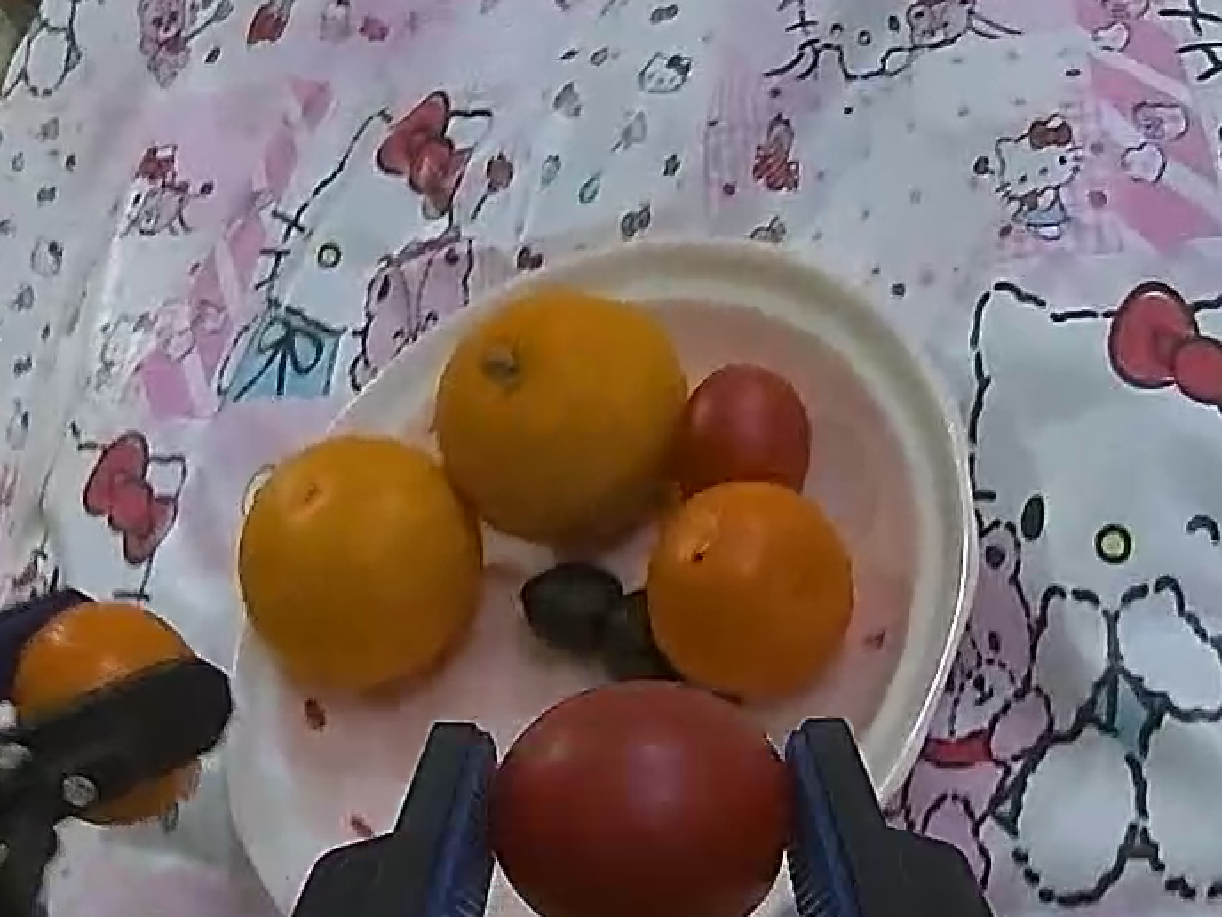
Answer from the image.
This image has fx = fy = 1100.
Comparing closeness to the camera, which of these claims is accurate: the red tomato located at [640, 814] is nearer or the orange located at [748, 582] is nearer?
the red tomato is nearer

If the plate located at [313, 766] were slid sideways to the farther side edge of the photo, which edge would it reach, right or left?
right

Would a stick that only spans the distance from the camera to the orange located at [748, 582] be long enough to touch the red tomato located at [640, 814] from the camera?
yes

